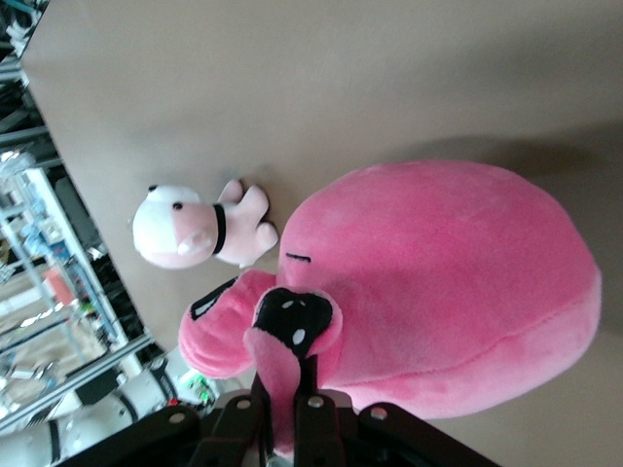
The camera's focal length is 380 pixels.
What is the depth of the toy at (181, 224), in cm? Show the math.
True span ≈ 18.0 cm
Edge pixels: (132, 225), (269, 223)
Span in the image = √((269 - 132)² + (225 - 223)²) = 137 px
Depth = focal length · true span / span in the image = 380 · 18.0 / 137 = 49.9 cm
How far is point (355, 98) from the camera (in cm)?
35.7
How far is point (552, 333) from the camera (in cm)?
17.2
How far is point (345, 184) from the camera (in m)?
0.236
